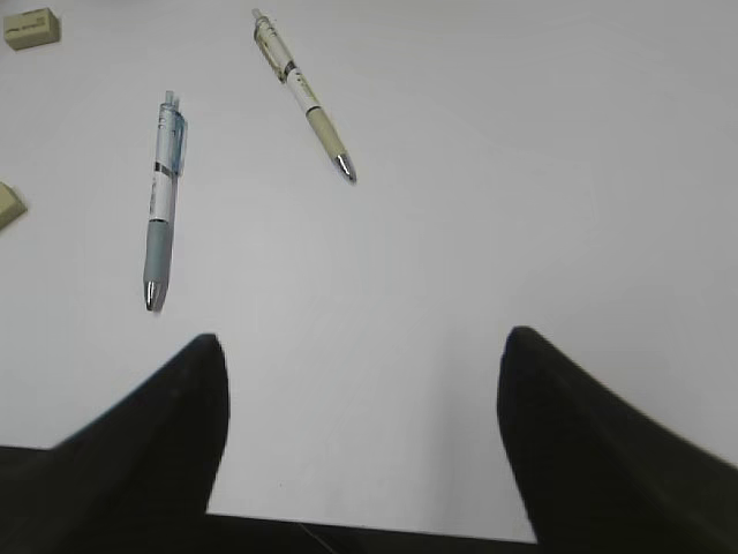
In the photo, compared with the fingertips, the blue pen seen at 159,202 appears higher.
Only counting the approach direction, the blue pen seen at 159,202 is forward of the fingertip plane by 0.230 m.
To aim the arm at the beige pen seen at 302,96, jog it 0.036 m to the left and 0.015 m up.
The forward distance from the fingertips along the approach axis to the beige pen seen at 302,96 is 0.280 m.
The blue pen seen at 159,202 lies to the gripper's left.
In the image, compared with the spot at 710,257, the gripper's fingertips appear lower.
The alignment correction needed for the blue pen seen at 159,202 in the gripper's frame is 0.120 m to the left and 0.040 m down.
